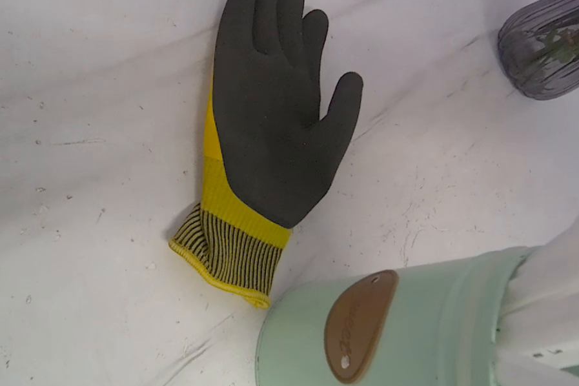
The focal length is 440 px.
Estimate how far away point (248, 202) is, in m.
0.282
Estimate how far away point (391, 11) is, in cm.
43.3
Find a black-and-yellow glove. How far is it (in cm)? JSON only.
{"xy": [274, 152], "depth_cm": 30.0}
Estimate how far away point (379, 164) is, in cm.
37.0
